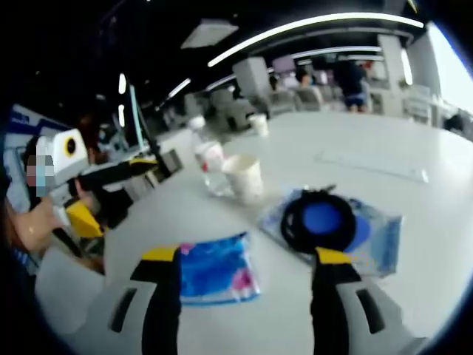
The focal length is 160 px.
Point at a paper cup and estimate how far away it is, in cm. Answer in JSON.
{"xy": [245, 192], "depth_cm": 27.2}
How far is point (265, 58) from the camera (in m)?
4.066
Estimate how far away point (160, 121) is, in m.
4.300
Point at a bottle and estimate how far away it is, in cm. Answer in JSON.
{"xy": [208, 148], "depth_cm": 29.9}
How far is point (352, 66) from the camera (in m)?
1.323
